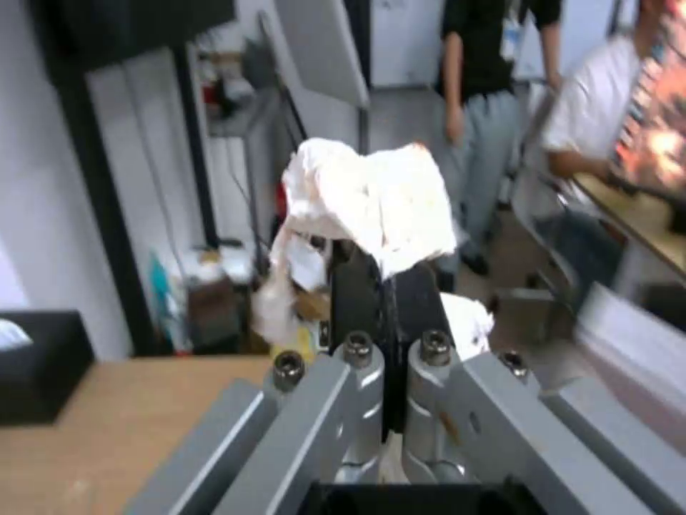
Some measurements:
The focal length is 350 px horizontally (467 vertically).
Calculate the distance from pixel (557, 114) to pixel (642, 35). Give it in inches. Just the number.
14.0
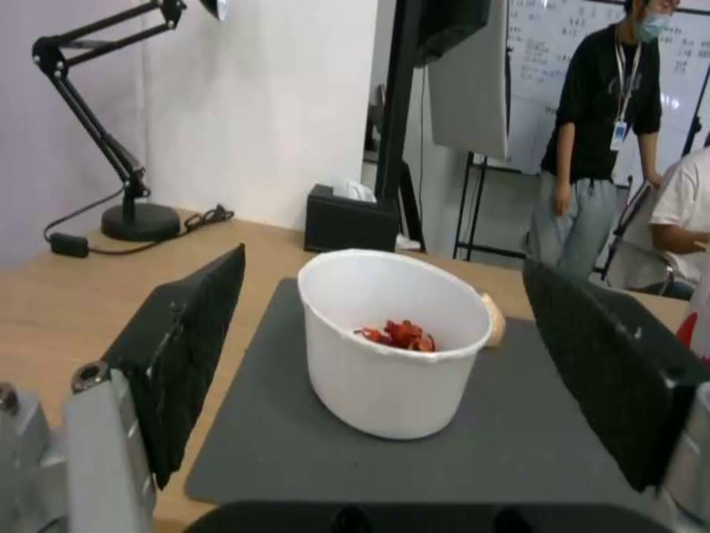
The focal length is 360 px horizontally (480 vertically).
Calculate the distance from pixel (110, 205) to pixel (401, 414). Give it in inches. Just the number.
34.0
